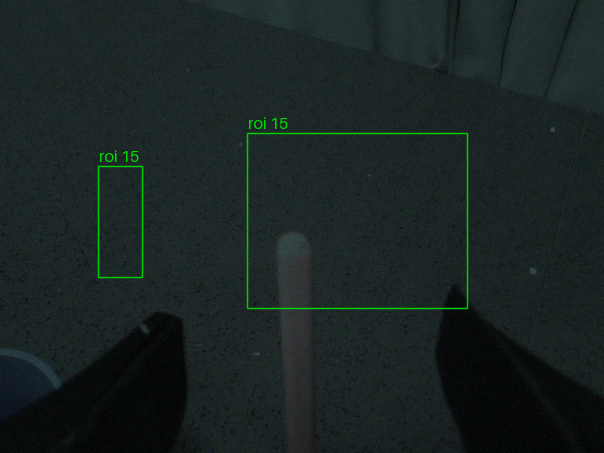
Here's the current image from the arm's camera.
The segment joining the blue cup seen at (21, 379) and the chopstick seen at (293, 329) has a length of 0.149 meters.
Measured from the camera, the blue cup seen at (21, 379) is 0.192 meters away.
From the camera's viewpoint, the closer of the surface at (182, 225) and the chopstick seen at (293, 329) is the chopstick seen at (293, 329).
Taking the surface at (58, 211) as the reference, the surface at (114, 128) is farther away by 0.074 meters.
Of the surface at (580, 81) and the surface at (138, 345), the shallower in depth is the surface at (138, 345).
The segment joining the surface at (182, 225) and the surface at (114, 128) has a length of 0.151 meters.
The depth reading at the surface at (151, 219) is 0.377 meters.
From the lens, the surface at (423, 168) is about 0.421 meters away.
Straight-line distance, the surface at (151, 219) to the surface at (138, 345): 0.298 meters.
